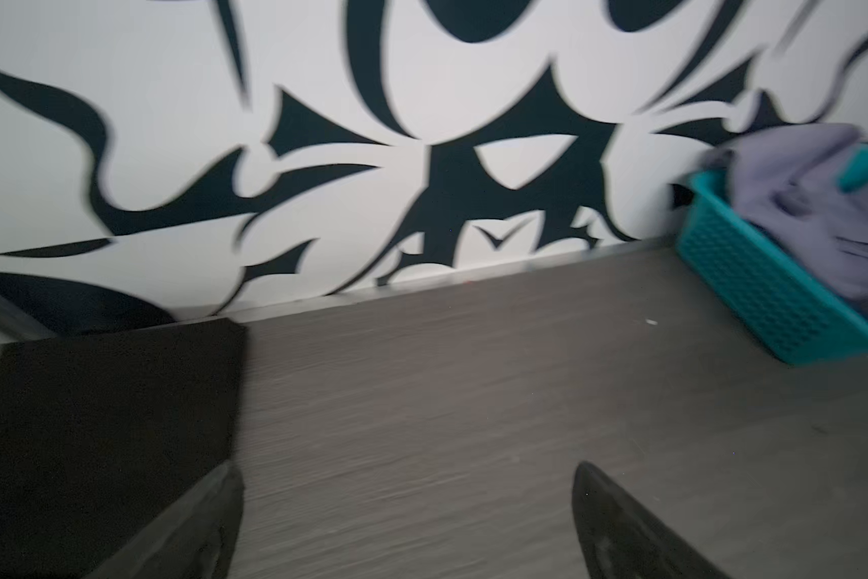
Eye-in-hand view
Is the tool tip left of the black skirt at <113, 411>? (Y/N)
N

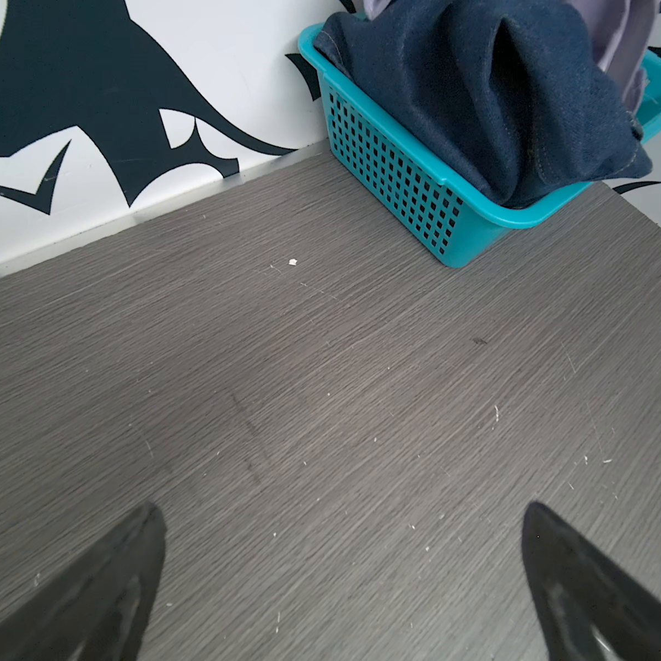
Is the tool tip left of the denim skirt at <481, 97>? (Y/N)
Y

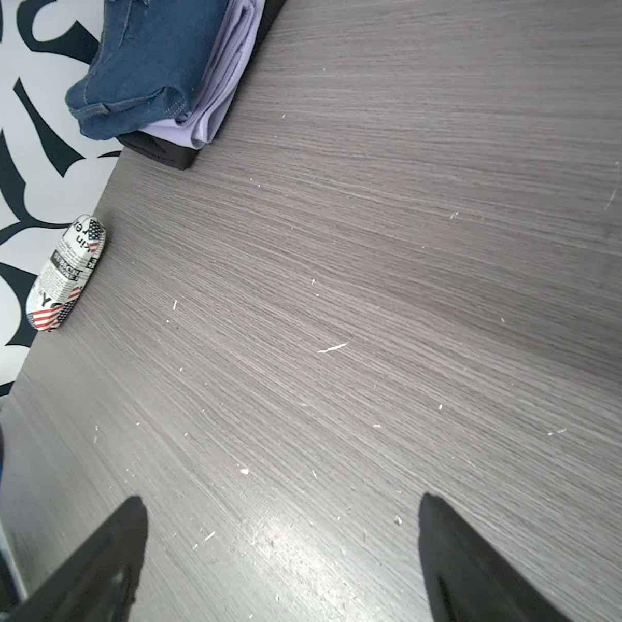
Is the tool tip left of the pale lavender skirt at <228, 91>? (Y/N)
N

